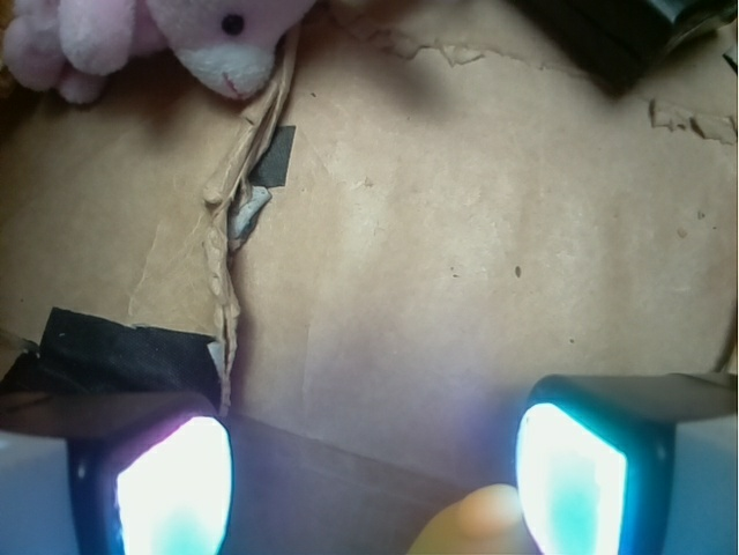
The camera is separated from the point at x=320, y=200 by 3 inches.
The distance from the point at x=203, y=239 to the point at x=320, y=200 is 1 inch.
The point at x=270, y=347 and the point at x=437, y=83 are 3 inches apart.
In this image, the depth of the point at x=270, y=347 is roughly 3 inches.
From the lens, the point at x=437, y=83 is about 3 inches away.
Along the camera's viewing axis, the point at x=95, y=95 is 4 inches out.
